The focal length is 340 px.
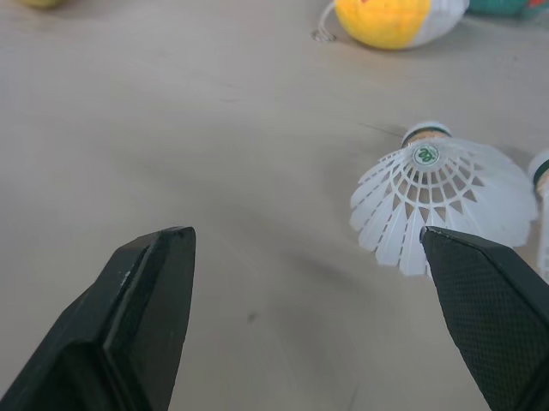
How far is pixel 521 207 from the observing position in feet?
0.542

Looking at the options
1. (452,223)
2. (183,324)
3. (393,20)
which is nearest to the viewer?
(183,324)

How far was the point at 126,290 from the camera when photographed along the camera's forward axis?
0.062m

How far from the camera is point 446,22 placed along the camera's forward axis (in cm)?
25.6

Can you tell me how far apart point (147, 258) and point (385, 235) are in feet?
0.409

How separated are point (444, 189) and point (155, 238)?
145mm

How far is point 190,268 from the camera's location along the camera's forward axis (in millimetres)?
96

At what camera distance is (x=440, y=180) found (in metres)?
0.170

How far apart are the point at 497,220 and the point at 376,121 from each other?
10.4 cm

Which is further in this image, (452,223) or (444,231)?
(452,223)

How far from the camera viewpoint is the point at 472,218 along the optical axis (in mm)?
161

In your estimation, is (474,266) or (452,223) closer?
(474,266)

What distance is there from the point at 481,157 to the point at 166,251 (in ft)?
0.553

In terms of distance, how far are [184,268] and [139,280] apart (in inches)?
0.97

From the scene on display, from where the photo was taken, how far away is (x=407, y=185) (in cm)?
17.3

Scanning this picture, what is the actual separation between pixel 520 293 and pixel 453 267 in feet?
0.076

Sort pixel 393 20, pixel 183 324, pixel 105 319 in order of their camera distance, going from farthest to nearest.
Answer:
1. pixel 393 20
2. pixel 183 324
3. pixel 105 319

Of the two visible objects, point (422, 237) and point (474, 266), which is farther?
point (422, 237)

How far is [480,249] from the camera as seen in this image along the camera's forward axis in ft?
0.244

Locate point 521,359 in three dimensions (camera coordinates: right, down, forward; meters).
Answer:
(0.046, 0.028, 0.061)

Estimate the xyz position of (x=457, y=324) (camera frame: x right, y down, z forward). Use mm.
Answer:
(45, 29, 82)

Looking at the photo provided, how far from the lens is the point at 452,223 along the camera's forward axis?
160 millimetres

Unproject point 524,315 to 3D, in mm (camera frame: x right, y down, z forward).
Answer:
(45, 20, 61)
